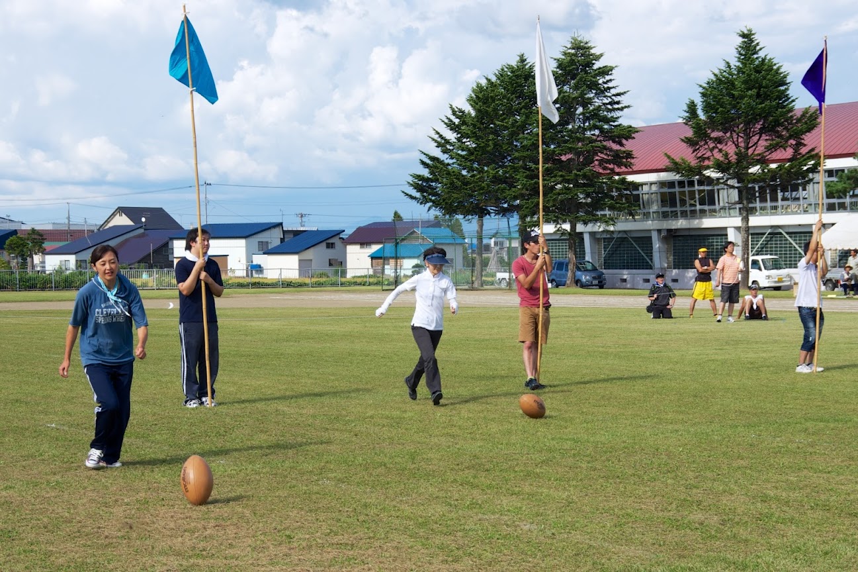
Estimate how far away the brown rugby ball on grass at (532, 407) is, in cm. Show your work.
Endpoints: (519, 405), (545, 405)
Real size ≈ 27.5 cm
Apparent size = 545 - 519 = 26 px
Focal length ≈ 1000 px
Distance from the camera = focal length × real size / apparent size = 1000 × 27.5 / 26 = 1057.7 cm
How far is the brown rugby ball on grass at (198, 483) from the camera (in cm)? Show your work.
Endpoints: (196, 455), (196, 505)
Real size ≈ 35.3 cm
Apparent size = 505 - 455 = 50 px
Distance from the camera = focal length × real size / apparent size = 1000 × 35.3 / 50 = 706.0 cm
